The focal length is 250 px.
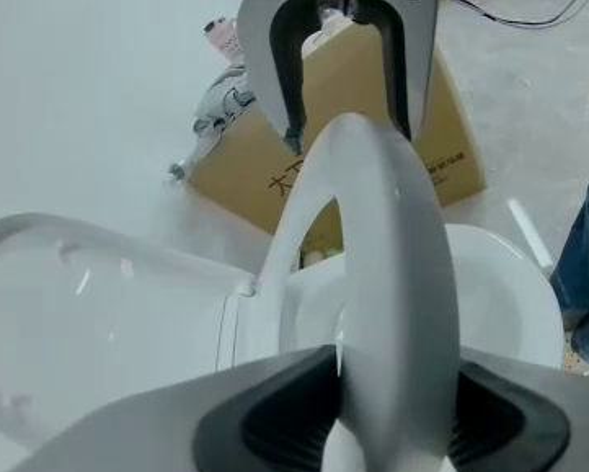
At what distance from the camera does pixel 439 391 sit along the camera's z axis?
6.2cm

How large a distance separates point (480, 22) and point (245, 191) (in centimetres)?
196.2

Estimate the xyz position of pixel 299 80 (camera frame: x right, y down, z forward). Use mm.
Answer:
(-2, -94, 139)

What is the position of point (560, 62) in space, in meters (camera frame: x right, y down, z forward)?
(1.121, -0.827, 0.534)

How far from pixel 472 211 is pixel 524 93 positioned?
0.647 m

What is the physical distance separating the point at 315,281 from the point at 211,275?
22.9cm

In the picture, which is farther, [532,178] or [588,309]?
[532,178]

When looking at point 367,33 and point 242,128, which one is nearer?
point 367,33

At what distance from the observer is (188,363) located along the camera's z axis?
43.7cm

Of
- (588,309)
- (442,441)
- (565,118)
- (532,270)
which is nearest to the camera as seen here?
(442,441)

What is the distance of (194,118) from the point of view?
0.951 m

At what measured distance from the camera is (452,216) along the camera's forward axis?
0.706 metres

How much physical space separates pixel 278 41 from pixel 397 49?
67 millimetres

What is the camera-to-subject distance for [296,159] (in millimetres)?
691

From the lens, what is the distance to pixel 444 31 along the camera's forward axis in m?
1.266

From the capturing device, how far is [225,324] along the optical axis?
19.69 inches

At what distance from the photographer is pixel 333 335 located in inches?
18.63

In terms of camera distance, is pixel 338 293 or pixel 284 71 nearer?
pixel 284 71

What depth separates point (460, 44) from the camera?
3.522ft

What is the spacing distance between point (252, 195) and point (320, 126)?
0.349m

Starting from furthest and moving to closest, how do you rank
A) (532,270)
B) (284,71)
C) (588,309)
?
(588,309), (532,270), (284,71)

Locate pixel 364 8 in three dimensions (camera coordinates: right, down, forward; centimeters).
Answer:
(3.1, -13.7, 11.3)

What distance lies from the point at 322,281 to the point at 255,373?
0.346m
